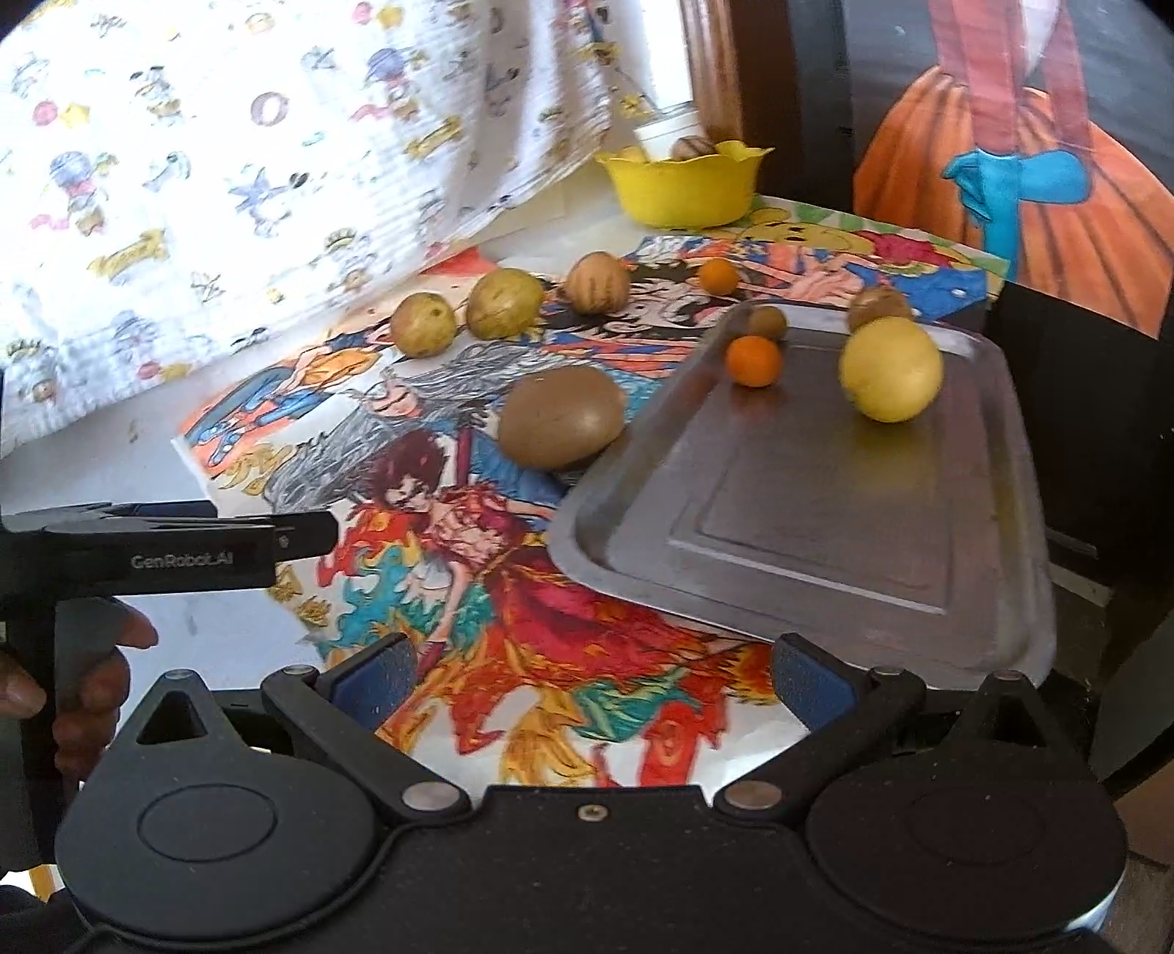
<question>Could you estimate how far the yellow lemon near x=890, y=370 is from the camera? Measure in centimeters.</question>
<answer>Depth: 24.0 centimeters.</answer>
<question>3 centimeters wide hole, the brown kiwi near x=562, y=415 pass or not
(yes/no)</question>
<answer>No.</answer>
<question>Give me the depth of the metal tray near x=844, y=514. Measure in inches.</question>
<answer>About 8.9 inches from the camera.</answer>
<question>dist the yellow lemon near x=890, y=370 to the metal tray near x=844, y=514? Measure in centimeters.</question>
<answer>About 8.2 centimeters, straight-line.</answer>
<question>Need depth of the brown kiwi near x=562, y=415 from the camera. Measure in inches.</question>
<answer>Close to 9.9 inches.</answer>
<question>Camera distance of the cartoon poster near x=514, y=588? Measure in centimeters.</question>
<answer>22.5 centimeters.</answer>
